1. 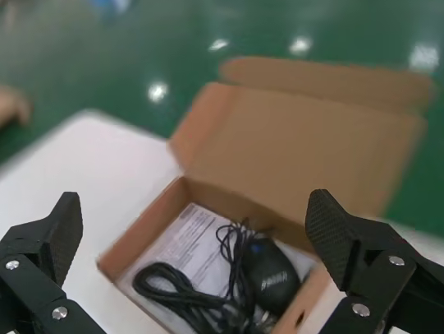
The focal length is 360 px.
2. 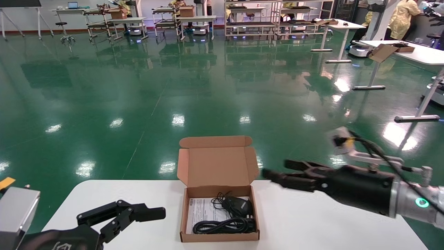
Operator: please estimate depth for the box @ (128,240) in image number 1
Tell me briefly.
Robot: Somewhere near 0.501 m.
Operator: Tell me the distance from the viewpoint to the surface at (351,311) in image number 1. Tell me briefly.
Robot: About 0.082 m from the camera.
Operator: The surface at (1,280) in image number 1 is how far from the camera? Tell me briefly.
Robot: Maybe 0.085 m.
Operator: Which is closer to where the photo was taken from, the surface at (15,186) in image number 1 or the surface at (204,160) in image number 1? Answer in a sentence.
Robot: The surface at (204,160) in image number 1 is the nearer one.
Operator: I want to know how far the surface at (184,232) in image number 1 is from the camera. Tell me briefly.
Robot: Roughly 0.533 m.
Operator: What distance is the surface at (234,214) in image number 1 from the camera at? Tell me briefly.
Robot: 0.525 m from the camera.
